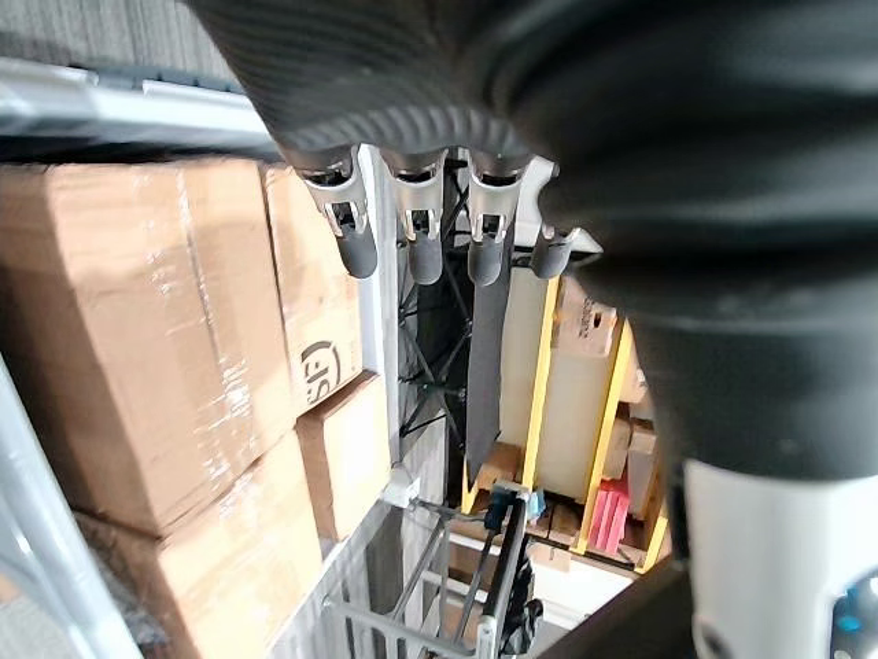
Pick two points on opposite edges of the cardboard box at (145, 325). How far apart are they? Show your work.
Actual size ≈ 26.8 cm
Endpoints: (140, 165), (152, 534)
Apparent size = √((152 - 140)² + (534 - 165)²) = 369 px
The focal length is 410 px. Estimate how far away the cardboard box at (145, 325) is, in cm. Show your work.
Distance = focal length · actual size / apparent size = 410 · 26.8 / 369 = 29.8 cm
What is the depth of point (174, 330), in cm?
29.9
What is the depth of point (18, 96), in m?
0.202
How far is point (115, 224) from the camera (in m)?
0.248
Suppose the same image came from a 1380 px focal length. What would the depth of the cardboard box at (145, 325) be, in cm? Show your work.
Distance = focal length · actual size / apparent size = 1380 · 26.8 / 369 = 100.2 cm
